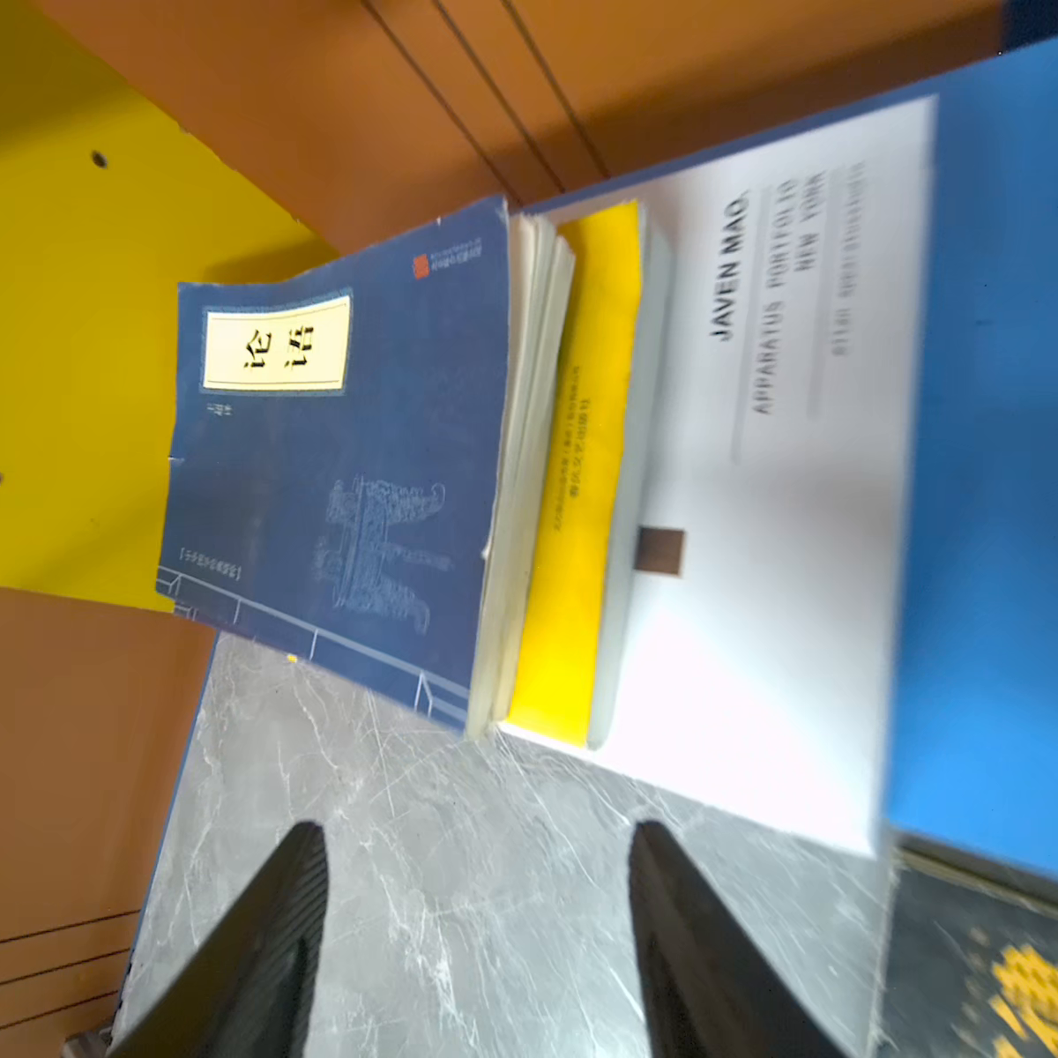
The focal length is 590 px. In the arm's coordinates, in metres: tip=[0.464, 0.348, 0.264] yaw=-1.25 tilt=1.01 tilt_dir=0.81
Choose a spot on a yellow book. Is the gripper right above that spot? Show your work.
Yellow book: at (562, 644)
Going straight down, the gripper lands at: (681, 809)
Offset right in the image ≈ -0.014 m
Offset up in the image ≈ 0.040 m
Image right, in the arm's axes = (cos(yaw), sin(yaw)) = (cos(-1.25), sin(-1.25)) = (0.315, -0.949)
Image up, in the arm's axes = (-sin(yaw), cos(yaw)) = (0.949, 0.315)
Move = offset right × image right + offset up × image up = -0.014 × (0.315, -0.949) + 0.040 × (0.949, 0.315) = (0.034, 0.026) m
Target = tip + move = (0.464, 0.348) + (0.034, 0.026) = (0.498, 0.374) m
Length of the move = √(0.034² + 0.026²) = 0.043 m
Lined up (within 0.02 m)? 0.043 ≥ 0.02, so no
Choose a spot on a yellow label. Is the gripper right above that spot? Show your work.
Yellow label: at (268, 350)
Going straight down, the gripper lands at: (681, 809)
Offset right in the image ≈ -0.120 m
Offset up in the image ≈ 0.158 m
Image right, in the arm's axes = (cos(yaw), sin(yaw)) = (cos(-1.25), sin(-1.25)) = (0.315, -0.949)
Image up, in the arm's axes = (-sin(yaw), cos(yaw)) = (0.949, 0.315)
Move = offset right × image right + offset up × image up = -0.120 × (0.315, -0.949) + 0.158 × (0.949, 0.315) = (0.112, 0.164) m
Target = tip + move = (0.464, 0.348) + (0.112, 0.164) = (0.576, 0.512) m
Length of the move = √(0.112² + 0.164²) = 0.199 m
Lined up (within 0.02 m)? 0.199 ≥ 0.02, so no
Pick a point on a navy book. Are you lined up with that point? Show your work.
Navy book: at (345, 368)
Going straight down, the gripper lands at: (681, 809)
Offset right in the image ≈ -0.073 m
Offset up in the image ≈ 0.131 m
Image right, in the arm's axes = (cos(yaw), sin(yaw)) = (cos(-1.25), sin(-1.25)) = (0.315, -0.949)
Image up, in the arm's axes = (-sin(yaw), cos(yaw)) = (0.949, 0.315)
Move = offset right × image right + offset up × image up = -0.073 × (0.315, -0.949) + 0.131 × (0.949, 0.315) = (0.101, 0.111) m
Target = tip + move = (0.464, 0.348) + (0.101, 0.111) = (0.565, 0.459) m
Length of the move = √(0.101² + 0.111²) = 0.150 m
Lined up (within 0.02 m)? 0.150 ≥ 0.02, so no
